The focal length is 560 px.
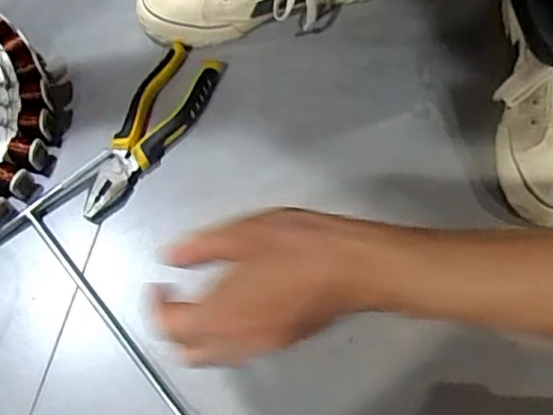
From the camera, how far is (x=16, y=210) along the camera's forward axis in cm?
46.1

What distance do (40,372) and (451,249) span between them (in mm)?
345

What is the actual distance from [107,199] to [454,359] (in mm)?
324

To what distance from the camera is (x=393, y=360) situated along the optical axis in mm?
470

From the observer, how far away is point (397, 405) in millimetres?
457

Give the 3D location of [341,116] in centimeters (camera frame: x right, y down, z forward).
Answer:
(6.1, -8.6, 54.5)

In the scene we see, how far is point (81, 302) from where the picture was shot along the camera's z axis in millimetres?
460

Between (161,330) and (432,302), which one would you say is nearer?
(432,302)

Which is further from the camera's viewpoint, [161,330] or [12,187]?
[12,187]

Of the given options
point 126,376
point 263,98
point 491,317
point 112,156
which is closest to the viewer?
point 491,317

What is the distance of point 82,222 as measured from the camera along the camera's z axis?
473 mm

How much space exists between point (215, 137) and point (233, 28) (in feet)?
0.35

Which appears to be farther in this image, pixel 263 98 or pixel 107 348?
pixel 263 98

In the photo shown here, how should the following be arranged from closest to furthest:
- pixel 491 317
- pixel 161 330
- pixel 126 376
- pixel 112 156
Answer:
pixel 491 317 < pixel 161 330 < pixel 126 376 < pixel 112 156

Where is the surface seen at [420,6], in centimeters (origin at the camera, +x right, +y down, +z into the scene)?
(14.2, -19.9, 58.3)

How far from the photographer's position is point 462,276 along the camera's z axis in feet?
0.78

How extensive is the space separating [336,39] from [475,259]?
1.244ft

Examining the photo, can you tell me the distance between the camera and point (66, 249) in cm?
46.2

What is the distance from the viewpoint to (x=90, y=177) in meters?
0.49

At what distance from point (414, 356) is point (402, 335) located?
19 mm

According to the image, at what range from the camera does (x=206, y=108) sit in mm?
518

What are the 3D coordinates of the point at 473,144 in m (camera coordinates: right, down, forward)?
(0.180, -0.057, 0.537)
